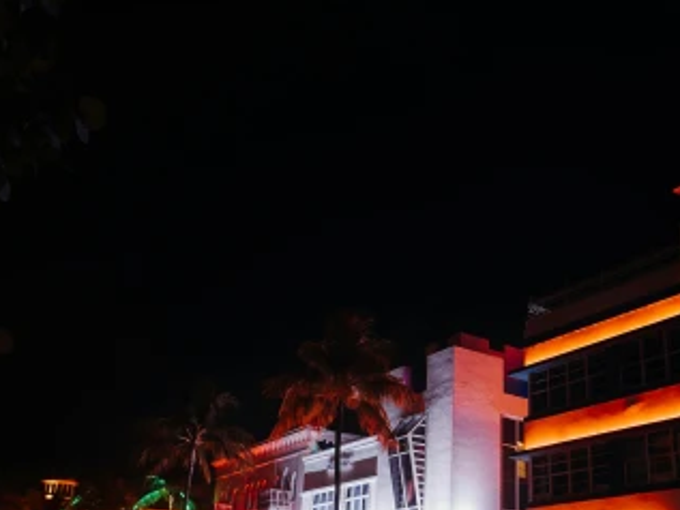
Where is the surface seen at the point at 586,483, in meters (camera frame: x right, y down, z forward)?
(8.79, 8.15, 27.09)

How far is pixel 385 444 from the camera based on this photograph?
3630cm

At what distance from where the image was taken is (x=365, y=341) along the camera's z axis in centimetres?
3504

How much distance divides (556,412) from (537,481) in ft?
9.01

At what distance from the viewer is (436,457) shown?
111ft

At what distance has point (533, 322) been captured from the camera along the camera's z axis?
106 ft

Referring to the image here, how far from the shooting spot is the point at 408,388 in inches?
1392

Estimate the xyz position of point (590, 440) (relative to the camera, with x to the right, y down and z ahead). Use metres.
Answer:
(9.03, 6.68, 27.50)

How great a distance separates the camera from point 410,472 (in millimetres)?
35655

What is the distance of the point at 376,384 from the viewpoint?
34208 millimetres

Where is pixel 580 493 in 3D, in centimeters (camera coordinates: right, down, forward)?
(857, 855, 2710)

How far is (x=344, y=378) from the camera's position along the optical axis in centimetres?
3416

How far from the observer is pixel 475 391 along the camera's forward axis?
34.9m
